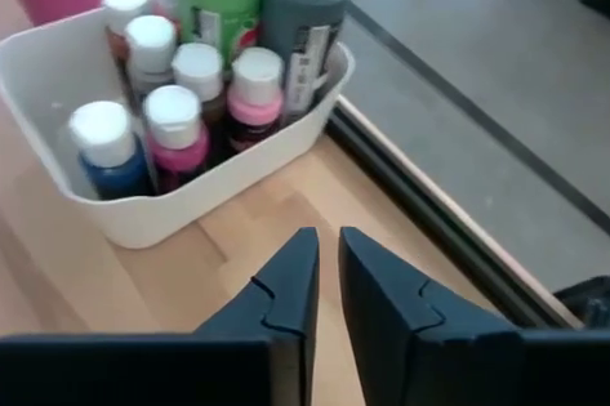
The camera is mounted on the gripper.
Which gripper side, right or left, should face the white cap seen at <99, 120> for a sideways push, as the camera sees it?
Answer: left
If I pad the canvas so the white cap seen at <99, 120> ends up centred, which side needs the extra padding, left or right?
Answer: left
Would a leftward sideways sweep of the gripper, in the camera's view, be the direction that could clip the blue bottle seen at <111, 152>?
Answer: yes
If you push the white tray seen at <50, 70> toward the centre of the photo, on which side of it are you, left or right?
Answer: left
